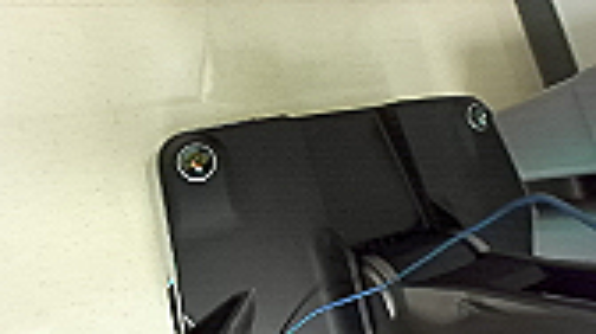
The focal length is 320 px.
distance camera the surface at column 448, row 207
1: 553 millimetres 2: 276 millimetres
1
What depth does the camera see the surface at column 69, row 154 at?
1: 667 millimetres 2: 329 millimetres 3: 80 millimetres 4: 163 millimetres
1
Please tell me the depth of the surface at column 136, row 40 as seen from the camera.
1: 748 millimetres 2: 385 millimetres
1
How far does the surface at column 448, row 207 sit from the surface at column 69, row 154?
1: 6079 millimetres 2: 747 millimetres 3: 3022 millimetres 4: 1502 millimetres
2
